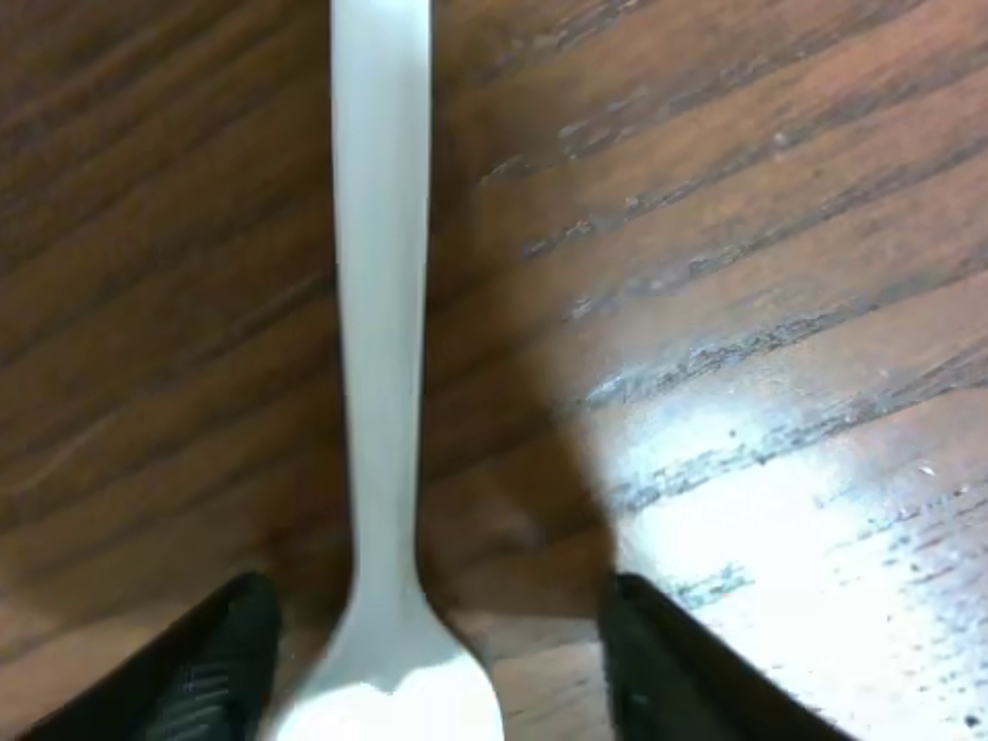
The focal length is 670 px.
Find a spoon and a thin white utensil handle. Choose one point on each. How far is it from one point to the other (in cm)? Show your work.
Spoon: at (396, 686), depth ~ 10.0 cm
Thin white utensil handle: at (369, 235), depth ~ 8.2 cm
Difference in the image plane ~ 6.4 cm
Depth difference = 10.0 - 8.2 = 1.8 cm
Straight-line distance = sqrt(difference in the image plane**2 + depth difference**2) = sqrt(6.4**2 + 1.8**2) = 6.6 cm
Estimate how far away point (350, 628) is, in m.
0.097
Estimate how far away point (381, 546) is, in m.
0.094
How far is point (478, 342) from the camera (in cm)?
8.8
